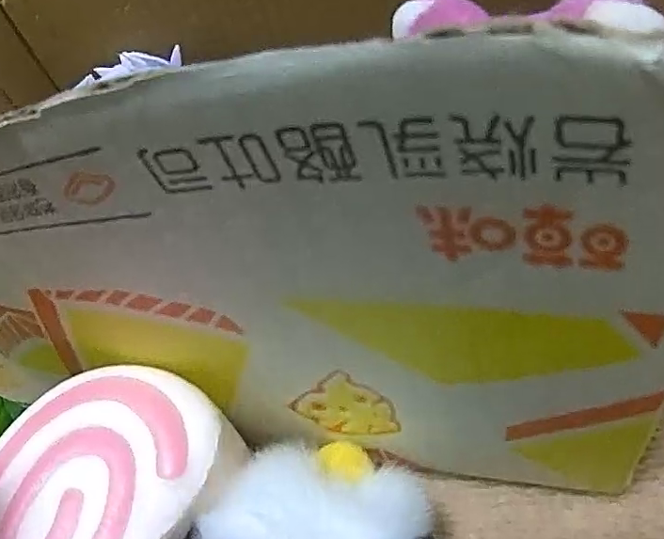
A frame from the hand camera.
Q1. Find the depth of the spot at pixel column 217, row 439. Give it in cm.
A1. approximately 10.5 centimetres

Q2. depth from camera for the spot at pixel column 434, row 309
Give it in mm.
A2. approximately 81 millimetres

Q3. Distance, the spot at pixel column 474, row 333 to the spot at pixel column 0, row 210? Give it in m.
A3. approximately 0.078 metres

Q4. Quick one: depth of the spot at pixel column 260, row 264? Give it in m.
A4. approximately 0.083 metres

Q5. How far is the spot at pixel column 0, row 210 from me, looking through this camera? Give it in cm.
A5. approximately 8.6 centimetres

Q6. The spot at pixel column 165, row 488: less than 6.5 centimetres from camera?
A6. no

